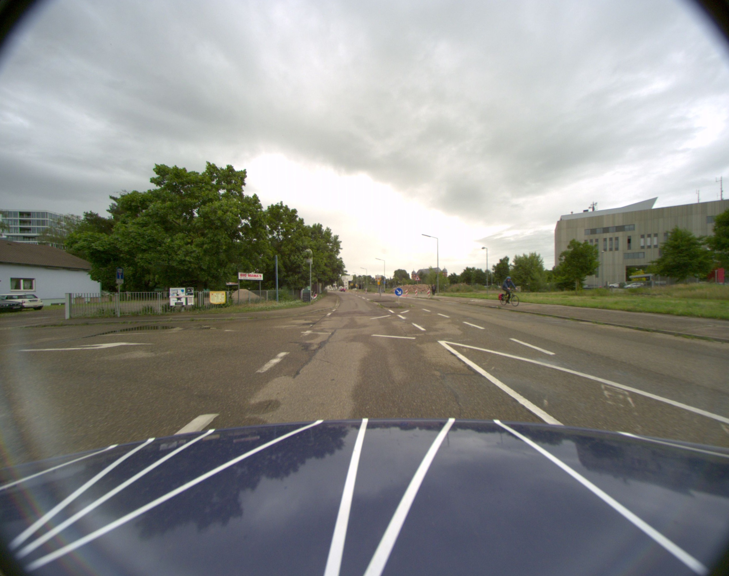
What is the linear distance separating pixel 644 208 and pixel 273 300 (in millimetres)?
111143

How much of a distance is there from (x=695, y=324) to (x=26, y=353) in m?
21.2

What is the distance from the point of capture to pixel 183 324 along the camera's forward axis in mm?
12578

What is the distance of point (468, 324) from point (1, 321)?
2609 cm

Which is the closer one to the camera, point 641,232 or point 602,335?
point 602,335

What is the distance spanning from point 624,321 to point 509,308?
21.6 feet

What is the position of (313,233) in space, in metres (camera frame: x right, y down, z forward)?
(-10.08, -11.02, 49.07)

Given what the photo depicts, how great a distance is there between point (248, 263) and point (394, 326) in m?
13.2

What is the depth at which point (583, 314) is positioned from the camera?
12330mm

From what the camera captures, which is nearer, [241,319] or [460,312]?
[241,319]

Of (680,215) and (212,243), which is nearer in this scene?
(212,243)

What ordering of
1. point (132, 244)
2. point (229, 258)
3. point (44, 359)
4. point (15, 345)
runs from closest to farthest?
point (44, 359), point (15, 345), point (132, 244), point (229, 258)

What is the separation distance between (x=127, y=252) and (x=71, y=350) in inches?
280

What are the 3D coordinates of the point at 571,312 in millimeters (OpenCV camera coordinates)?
(10683, 1109, 13338)

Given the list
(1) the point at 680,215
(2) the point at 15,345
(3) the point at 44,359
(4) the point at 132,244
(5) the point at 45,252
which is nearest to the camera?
(3) the point at 44,359

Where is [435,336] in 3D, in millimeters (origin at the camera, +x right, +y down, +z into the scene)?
(2284, 1494, 8431)

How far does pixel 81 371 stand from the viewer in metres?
5.55

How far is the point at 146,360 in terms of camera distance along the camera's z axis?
624 cm

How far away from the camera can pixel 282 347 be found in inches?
290

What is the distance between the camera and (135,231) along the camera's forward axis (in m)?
13.3

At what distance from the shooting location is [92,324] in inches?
485

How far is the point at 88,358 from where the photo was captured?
6.58 metres

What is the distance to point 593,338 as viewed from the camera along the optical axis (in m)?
7.31
